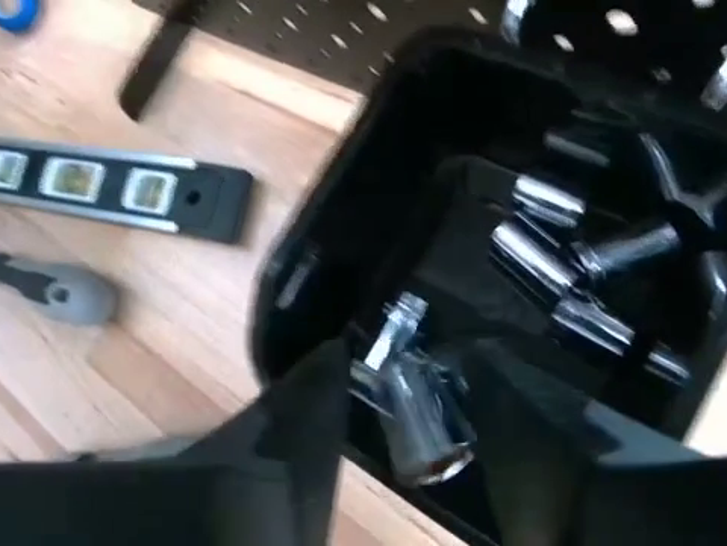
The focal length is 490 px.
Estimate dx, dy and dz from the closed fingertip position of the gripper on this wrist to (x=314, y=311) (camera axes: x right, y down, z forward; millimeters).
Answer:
(-24, -8, 27)

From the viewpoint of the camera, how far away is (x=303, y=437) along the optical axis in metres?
0.07

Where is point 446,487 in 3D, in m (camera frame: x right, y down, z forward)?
(0.019, 0.051, 0.116)

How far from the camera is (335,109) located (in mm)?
260

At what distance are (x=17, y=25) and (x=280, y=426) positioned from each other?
0.41m

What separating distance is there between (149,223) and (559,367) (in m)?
0.22

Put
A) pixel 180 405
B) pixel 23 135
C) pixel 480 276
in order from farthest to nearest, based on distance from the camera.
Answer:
pixel 23 135 → pixel 180 405 → pixel 480 276

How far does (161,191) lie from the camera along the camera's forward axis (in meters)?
0.27

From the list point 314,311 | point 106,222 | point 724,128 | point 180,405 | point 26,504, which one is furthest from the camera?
point 106,222

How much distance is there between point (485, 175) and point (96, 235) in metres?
0.24

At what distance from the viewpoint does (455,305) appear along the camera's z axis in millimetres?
157

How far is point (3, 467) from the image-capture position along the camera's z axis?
0.116 feet

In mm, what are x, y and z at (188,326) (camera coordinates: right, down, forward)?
(-93, 28, 260)

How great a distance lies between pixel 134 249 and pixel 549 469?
267 millimetres

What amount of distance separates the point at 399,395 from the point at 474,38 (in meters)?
0.10

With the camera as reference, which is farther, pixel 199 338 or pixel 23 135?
pixel 23 135

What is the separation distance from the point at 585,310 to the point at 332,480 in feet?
0.29

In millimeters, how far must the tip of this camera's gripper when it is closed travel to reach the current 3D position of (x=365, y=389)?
27

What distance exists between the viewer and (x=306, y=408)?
0.07 m

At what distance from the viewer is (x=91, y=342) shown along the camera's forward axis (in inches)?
10.90

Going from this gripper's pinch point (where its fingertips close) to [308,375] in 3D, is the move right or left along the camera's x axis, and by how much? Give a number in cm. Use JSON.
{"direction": "left", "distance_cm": 2.0}

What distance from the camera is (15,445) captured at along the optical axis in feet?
0.92

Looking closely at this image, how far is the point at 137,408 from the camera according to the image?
0.853 feet

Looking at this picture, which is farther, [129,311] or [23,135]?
[23,135]

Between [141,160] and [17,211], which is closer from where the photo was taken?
[141,160]

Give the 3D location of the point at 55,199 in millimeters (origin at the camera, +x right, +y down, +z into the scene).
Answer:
(-183, -44, 290)

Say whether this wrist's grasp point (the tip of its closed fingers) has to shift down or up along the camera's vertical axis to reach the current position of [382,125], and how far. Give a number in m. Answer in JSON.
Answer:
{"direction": "up", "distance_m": 0.059}
